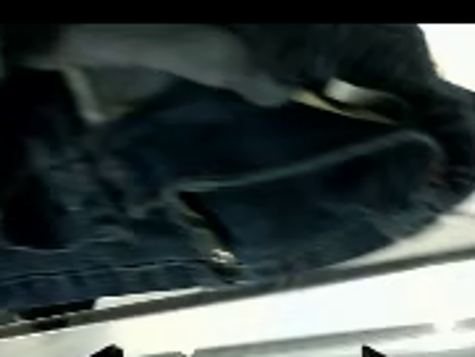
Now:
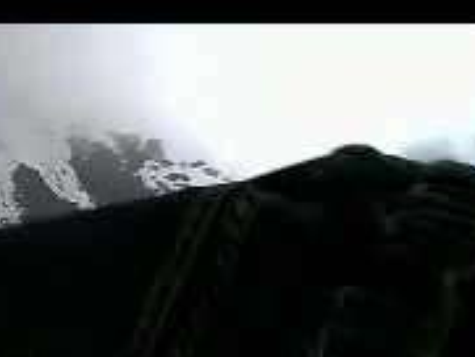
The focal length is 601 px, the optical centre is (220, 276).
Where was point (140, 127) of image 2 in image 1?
out of view
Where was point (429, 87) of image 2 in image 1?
out of view
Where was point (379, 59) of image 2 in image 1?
out of view
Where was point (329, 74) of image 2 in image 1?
out of view
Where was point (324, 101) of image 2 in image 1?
out of view
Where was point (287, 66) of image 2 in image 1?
out of view
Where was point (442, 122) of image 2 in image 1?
out of view
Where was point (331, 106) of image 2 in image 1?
out of view
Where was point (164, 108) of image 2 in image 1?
out of view
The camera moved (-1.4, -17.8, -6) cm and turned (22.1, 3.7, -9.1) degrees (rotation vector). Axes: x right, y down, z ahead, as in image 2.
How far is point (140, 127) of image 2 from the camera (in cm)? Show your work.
Match in image 1: out of view, so can't triangulate
Depth by eye ≈ 35.9 cm
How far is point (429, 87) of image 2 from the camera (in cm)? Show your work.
Match in image 1: out of view, so can't triangulate
Depth by eye ≈ 30.0 cm
